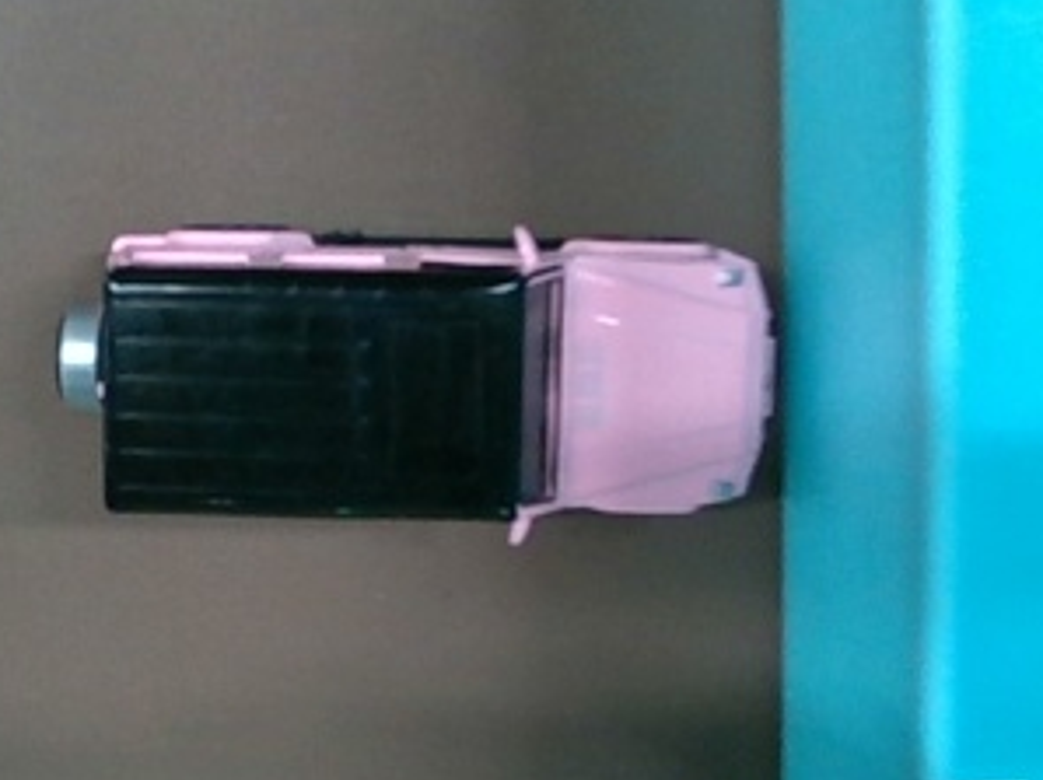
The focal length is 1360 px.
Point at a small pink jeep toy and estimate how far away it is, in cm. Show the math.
Pixel: (274, 372)
Edge pixels: (61, 384), (771, 384)
Size in the image = 771 - 61 = 710 px
Physical size ~ 12.7 cm
Depth = focal length * physical size / size in the image = 1360 * 12.7 / 710 = 24.3 cm
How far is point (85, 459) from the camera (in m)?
0.278
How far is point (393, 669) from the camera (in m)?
0.281
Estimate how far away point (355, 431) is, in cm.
22.8
